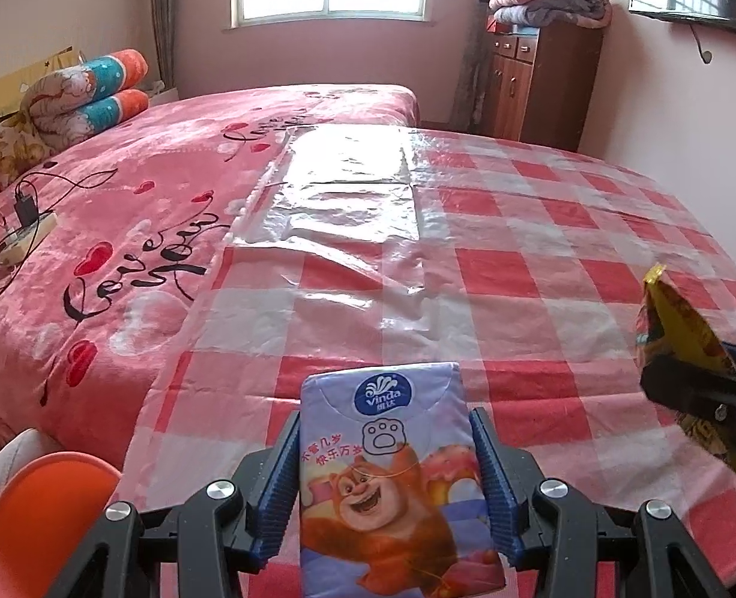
The distance between the lens and the spot at pixel (x=376, y=401) is 106 mm.
Between the spot at pixel (x=118, y=110) and the spot at pixel (x=275, y=81), the nearer to the camera turns out to be the spot at pixel (x=118, y=110).
The segment joining the spot at pixel (x=389, y=224) and the spot at pixel (x=455, y=14) has a length of 2584 mm.
Seen from the camera, the spot at pixel (x=632, y=132) lies at a depth of 1007 mm.
Measured point to point, the spot at pixel (x=118, y=110) and the spot at pixel (x=95, y=313) are 1713 mm apart.
